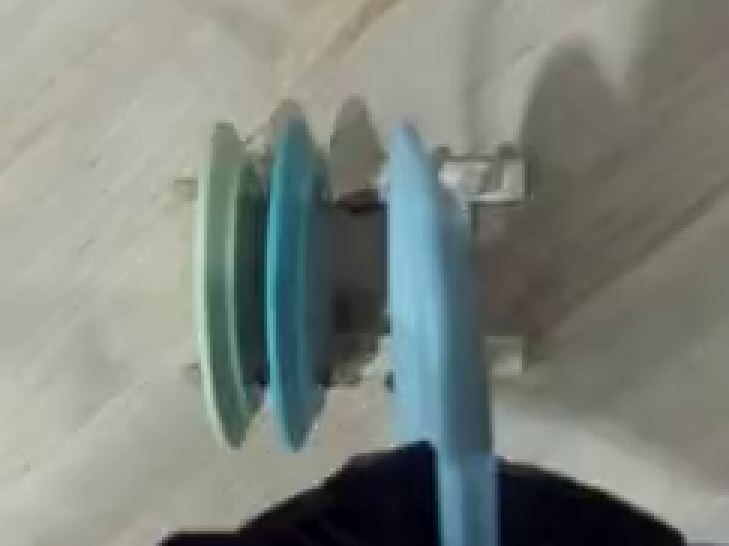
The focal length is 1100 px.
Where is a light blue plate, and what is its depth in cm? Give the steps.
Position in the image: (295, 223)
Endpoints: (297, 115), (297, 448)
Size in pixels = 448 − 115 = 333 px
Actual size ≈ 10.9 cm
Depth = focal length × actual size / size in pixels = 1100 × 10.9 / 333 = 36.0 cm
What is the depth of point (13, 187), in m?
0.462
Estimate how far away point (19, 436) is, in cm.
48.6
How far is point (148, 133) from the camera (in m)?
0.448
